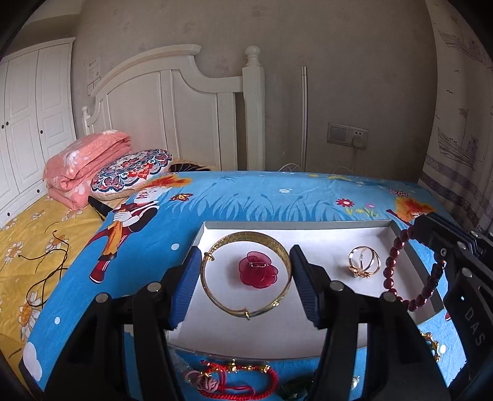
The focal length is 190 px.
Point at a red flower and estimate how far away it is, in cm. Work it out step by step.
Location: (257, 273)
Opposite edges: (241, 281), (271, 260)
Size in pixels = sqrt((271 - 241)**2 + (281 - 260)**2) = 37 px
True size ~ 4.0 cm
Distance = focal length * true size / size in pixels = 190 * 4.0 / 37 = 20.5 cm
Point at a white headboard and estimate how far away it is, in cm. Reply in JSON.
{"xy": [156, 96], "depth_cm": 80.4}
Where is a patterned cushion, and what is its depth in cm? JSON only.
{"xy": [119, 179], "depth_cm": 56.2}
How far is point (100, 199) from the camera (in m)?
0.563
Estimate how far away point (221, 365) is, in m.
0.119
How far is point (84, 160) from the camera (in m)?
0.696
